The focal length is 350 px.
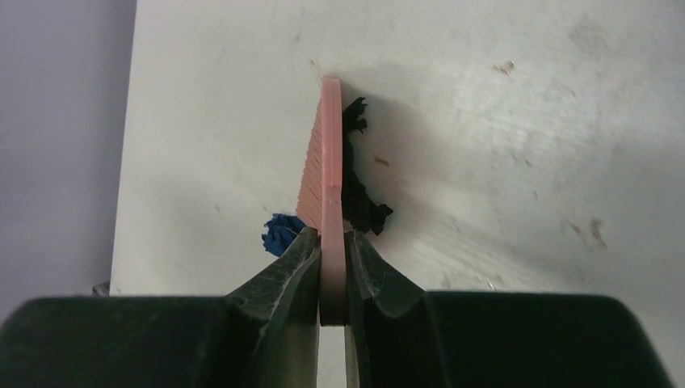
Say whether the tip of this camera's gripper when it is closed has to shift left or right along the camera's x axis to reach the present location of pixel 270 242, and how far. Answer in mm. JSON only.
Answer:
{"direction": "left", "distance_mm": 57}

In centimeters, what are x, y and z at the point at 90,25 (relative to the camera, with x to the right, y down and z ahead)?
(-31.6, -21.2, 43.7)

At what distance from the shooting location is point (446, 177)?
0.214 meters

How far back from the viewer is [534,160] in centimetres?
18.5

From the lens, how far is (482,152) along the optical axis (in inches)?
7.90

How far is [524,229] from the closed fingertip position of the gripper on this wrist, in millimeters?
111

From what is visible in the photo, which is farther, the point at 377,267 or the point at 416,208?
the point at 416,208

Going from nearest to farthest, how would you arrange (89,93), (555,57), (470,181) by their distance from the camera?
(555,57), (470,181), (89,93)

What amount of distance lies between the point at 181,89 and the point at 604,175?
0.385m

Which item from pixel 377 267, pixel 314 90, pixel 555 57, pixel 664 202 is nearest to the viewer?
pixel 377 267

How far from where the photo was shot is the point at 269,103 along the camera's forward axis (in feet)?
0.988

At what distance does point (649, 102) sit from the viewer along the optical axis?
156 mm

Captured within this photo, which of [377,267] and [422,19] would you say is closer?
[377,267]

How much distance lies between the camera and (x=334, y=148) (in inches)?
6.66

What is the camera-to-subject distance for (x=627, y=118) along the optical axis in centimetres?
16.1

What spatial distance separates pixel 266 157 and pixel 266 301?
0.245 meters

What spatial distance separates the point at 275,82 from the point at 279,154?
61mm

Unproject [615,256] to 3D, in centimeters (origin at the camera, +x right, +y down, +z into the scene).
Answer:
(13.3, 3.1, 16.7)

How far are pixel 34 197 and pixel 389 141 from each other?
49.7 centimetres

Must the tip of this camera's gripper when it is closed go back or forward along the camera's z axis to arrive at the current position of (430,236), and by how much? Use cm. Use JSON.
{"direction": "forward", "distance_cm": 7.3}

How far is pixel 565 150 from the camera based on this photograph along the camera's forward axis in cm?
17.7

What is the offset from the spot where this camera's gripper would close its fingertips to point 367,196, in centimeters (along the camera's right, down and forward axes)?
(2.2, -1.6, 9.2)

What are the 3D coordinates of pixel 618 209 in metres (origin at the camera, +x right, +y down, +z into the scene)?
(0.133, 0.008, 0.165)

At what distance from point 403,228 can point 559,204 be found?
9.1 cm

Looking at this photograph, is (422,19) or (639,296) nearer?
(639,296)

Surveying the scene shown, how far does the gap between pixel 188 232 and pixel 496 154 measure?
33.0cm

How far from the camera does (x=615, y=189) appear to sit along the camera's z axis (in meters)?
0.165
